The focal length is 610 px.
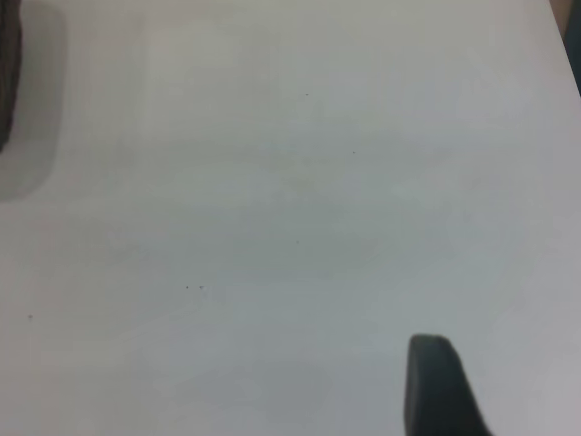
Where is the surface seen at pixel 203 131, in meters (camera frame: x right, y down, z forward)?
(-0.070, -0.070, 0.491)

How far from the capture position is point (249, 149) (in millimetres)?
485

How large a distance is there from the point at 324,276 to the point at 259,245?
53mm

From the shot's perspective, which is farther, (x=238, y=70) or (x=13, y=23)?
(x=238, y=70)

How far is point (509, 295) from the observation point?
44.0 cm

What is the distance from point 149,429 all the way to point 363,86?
0.32 metres

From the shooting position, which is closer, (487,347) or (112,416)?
(112,416)

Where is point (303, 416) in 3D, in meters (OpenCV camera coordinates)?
(0.008, 0.130, 0.396)

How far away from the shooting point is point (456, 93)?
0.52 m

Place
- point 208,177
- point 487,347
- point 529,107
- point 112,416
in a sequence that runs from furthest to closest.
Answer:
point 529,107 → point 208,177 → point 487,347 → point 112,416

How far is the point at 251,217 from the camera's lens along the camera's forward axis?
0.46 metres

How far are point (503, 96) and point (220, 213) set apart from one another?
261 millimetres

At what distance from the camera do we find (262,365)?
409 millimetres

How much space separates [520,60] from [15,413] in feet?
1.58

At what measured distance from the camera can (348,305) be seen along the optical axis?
1.414 ft

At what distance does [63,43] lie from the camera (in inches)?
20.58

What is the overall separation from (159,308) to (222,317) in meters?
0.04

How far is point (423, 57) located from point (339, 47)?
7.4 cm

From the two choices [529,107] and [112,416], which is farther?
[529,107]

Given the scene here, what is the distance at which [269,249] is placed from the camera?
0.45 m

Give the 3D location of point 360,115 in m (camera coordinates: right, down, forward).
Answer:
(0.058, -0.085, 0.505)

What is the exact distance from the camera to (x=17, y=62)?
0.48 meters

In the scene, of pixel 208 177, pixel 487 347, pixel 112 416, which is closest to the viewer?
pixel 112 416
